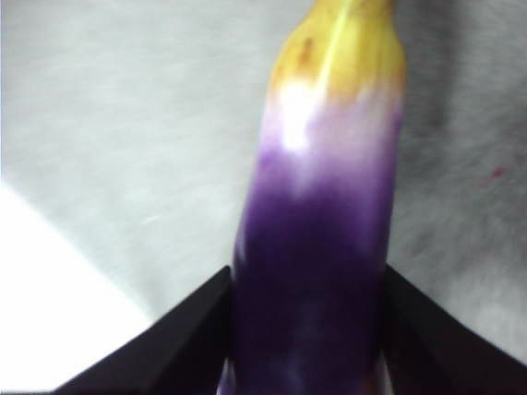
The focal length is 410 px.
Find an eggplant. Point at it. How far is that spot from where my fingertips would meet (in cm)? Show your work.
Where the fingertips would meet: at (306, 277), depth ~ 12.3 cm
Eggplant: at (318, 233), depth ~ 8.5 cm
Forward = object depth - fingertip depth = 8.5 - 12.3 = -3.8 cm
Right of the fingertips ~ 0.2 cm
Down from the fingertips ~ -1.8 cm
Total distance = sqrt(forward**2 + right**2 + down**2) = sqrt((-3.8)**2 + 0.2**2 + (-1.8)**2) = 4.2 cm
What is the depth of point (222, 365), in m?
0.104
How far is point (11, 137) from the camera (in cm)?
18.0
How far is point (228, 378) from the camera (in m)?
0.097
